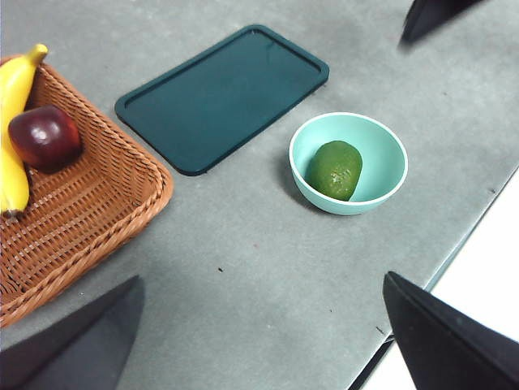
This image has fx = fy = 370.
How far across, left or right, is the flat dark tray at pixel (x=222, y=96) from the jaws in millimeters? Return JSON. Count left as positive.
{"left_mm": 59}
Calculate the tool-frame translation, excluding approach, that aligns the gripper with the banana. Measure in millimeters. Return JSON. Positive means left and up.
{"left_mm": 276, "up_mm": 40}
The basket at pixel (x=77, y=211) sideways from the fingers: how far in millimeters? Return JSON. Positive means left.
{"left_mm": 197}
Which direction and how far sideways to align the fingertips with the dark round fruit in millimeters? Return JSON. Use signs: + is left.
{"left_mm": 221}
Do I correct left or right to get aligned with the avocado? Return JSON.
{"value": "right"}
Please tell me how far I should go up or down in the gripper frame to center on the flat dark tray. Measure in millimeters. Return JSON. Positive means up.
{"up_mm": 23}
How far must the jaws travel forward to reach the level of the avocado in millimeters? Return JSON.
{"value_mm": 257}
